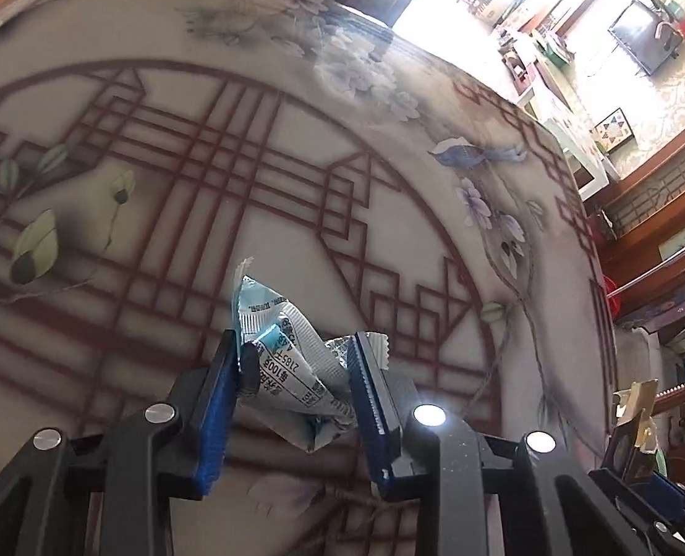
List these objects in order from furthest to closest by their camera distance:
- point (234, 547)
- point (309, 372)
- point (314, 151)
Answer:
point (314, 151), point (234, 547), point (309, 372)

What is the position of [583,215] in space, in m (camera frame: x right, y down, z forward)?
(0.339, -0.078, 0.448)

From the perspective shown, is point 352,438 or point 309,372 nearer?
point 309,372

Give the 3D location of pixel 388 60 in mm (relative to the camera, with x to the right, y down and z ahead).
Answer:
(57, -237, 368)

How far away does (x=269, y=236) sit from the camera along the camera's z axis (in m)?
0.21

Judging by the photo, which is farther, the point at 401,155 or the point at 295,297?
the point at 401,155

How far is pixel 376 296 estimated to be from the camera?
226 millimetres

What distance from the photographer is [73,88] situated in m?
0.18

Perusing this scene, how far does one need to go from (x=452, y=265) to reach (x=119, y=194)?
0.730 ft

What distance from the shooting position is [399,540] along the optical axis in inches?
6.71

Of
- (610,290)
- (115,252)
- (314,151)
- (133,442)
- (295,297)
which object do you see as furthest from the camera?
(610,290)

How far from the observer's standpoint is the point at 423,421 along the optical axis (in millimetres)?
78

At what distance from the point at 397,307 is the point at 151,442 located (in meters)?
0.18

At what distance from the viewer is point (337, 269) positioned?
221 millimetres

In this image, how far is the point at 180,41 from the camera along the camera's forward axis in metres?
0.24

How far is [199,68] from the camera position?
9.39 inches

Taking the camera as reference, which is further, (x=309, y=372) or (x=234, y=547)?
(x=234, y=547)

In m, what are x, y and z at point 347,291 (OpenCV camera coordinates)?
(0.003, 0.008, 0.218)

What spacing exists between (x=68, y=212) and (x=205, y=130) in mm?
102

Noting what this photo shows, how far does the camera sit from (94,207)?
166 mm

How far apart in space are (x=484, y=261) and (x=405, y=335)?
0.11m

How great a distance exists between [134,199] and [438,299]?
19.7cm

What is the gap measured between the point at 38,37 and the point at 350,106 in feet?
0.90
